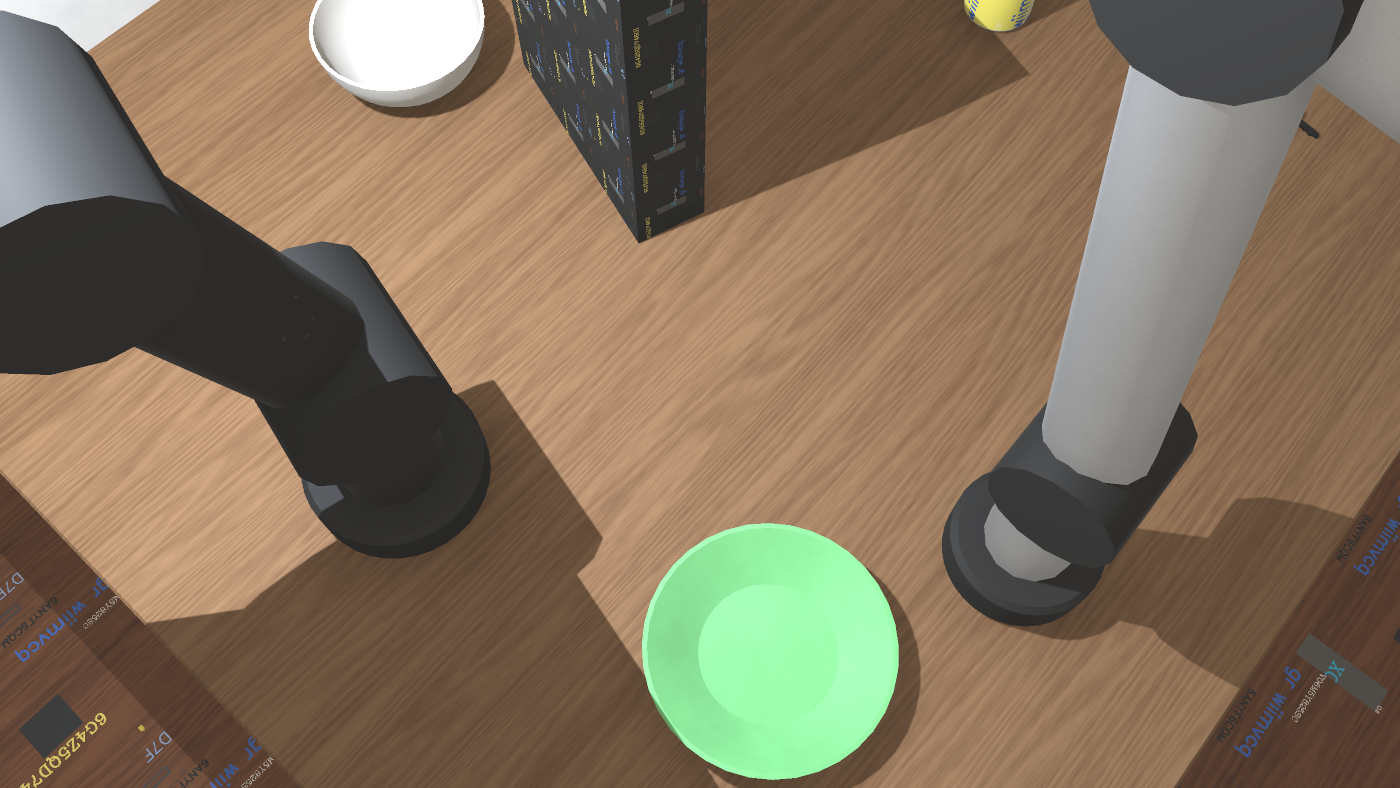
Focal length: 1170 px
- Identify whichever of the plate at <770, 651> and the bowl at <397, 46> lies farther from the camera. Answer in a sentence.
- Comparing the plate at <770, 651> with the bowl at <397, 46>, the object at greater depth is the bowl.
- What's the depth of pixel <311, 223> in this frame? A rough figure will do. Tell me briefly.
- The camera is separated from pixel <311, 223> by 86 cm.
- Depth estimate for pixel <788, 185>, please. A rough figure will do. Tell me briefly.
- Looking through the camera, pixel <788, 185> is about 87 cm away.
- In this picture, how far from the camera is pixel <1234, 142>? A rough figure will do. Answer in a sentence.
- In this image, the depth of pixel <1234, 142> is roughly 37 cm.
- Pixel <1295, 145> or pixel <411, 535>, which one's closer? Answer in a sentence.
- Weighing pixel <411, 535> against pixel <1295, 145> for camera distance, the nearer is pixel <411, 535>.
- Please report the distance between the lens and pixel <582, 160>. A rough figure will do. Answer in a sentence.
- The distance between the camera and pixel <582, 160> comes out to 88 cm.
- I want to know how far the bowl at <397, 46> is from pixel <1295, 145>. A rough figure will do. Answer in a sentence.
- The 3D distance between the bowl at <397, 46> and pixel <1295, 145> comes to 70 cm.
